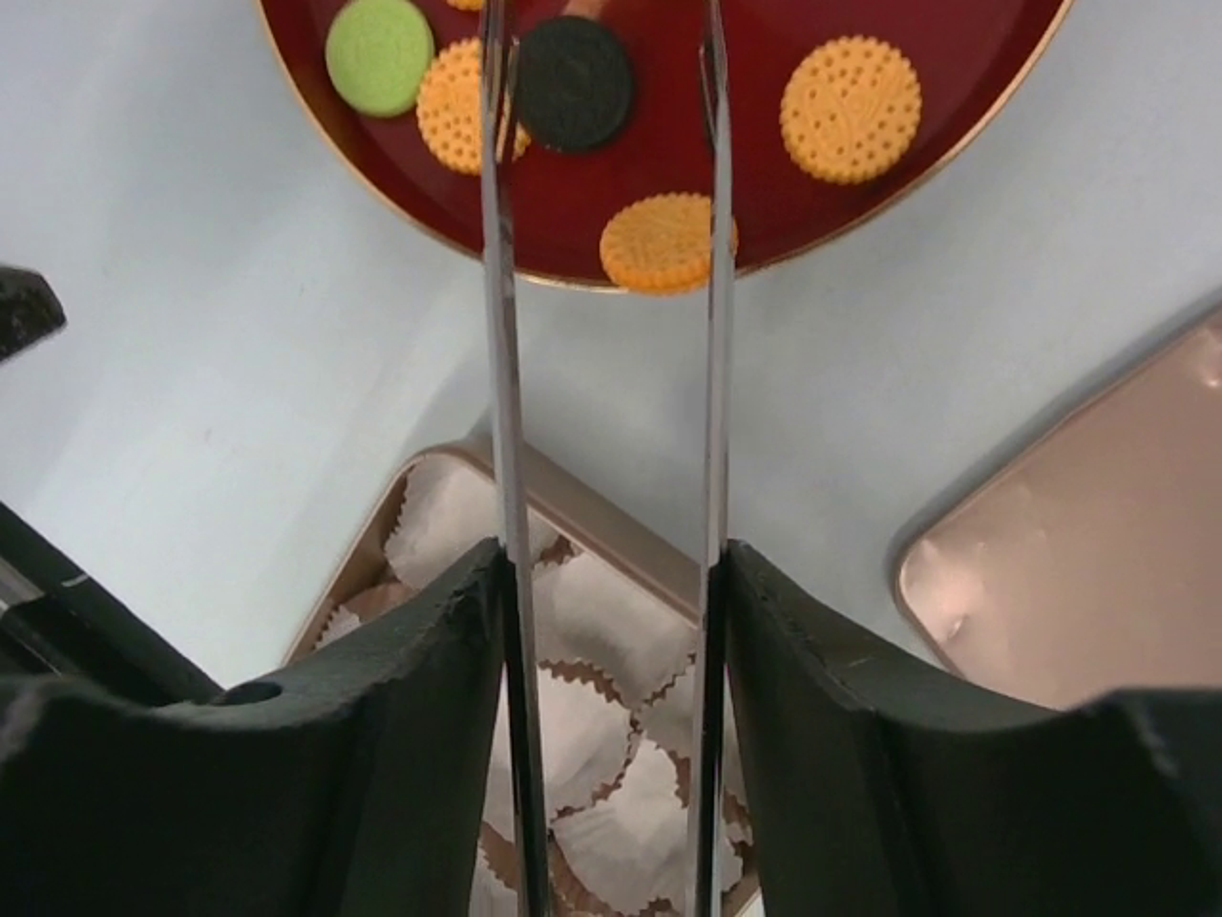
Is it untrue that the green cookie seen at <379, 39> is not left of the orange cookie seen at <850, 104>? Yes.
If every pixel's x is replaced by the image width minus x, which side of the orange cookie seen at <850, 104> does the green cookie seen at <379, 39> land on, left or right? Right.
